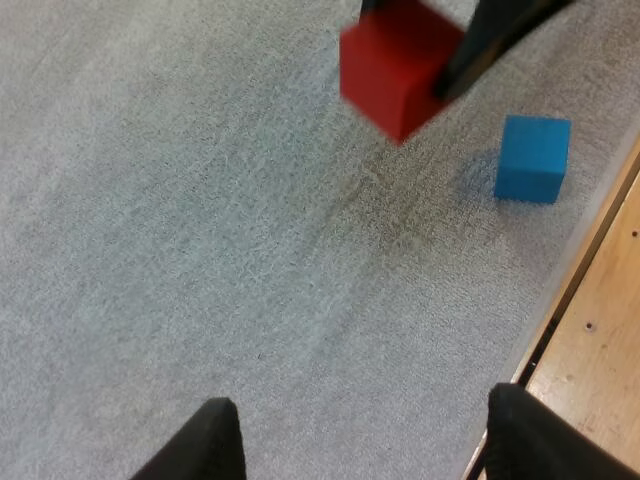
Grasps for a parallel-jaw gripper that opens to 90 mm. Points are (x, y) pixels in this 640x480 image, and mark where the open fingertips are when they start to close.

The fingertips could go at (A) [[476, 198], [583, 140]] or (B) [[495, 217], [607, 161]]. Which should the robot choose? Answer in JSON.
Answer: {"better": "A", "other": "slips"}

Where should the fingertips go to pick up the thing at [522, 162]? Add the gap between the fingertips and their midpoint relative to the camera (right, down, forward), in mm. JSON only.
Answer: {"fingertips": [[481, 163], [578, 173]], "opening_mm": 62, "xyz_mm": [131, -55, 407]}

